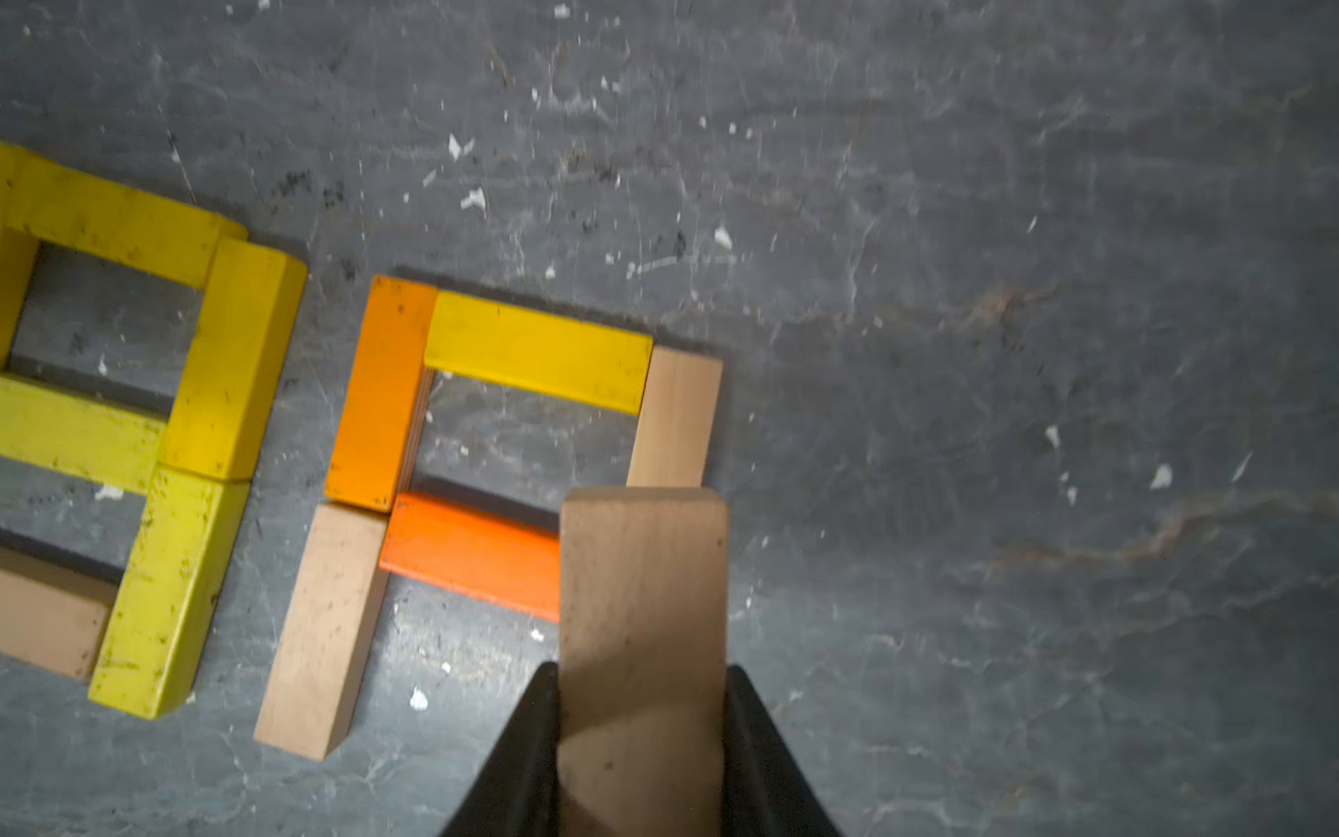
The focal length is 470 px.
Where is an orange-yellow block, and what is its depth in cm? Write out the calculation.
Pixel: (388, 381)
Opposite edges: (349, 386), (424, 403)
Apparent size = sqrt((424 - 349)**2 + (403 - 386)**2) = 77 px
Actual size ~ 3.1 cm
Distance from the camera = focal length * actual size / apparent size = 470 * 3.1 / 77 = 18.9 cm
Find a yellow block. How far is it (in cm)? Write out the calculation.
Pixel: (490, 341)
Opposite edges: (431, 328), (646, 376)
Apparent size = sqrt((646 - 431)**2 + (376 - 328)**2) = 220 px
Actual size ~ 8.9 cm
Distance from the camera = focal length * actual size / apparent size = 470 * 8.9 / 220 = 19.0 cm
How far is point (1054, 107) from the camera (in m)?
0.208
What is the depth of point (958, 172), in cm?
20.7
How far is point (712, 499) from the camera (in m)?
0.080
